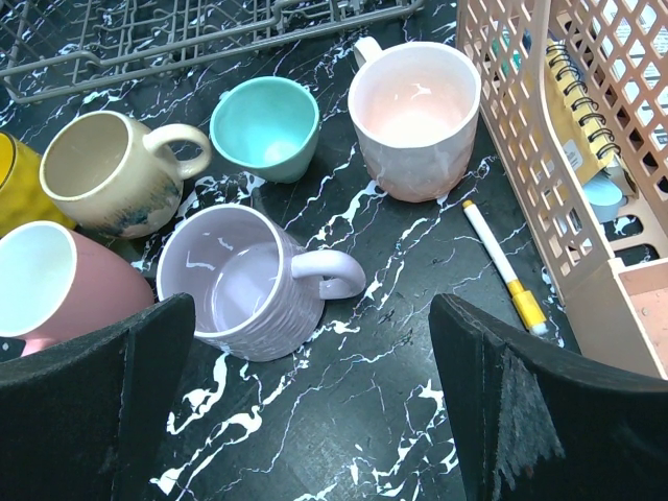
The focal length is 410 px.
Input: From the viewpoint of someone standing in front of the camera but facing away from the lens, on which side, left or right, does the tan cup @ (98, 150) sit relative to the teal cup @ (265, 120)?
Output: Left
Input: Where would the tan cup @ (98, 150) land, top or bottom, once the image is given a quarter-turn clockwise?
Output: Top
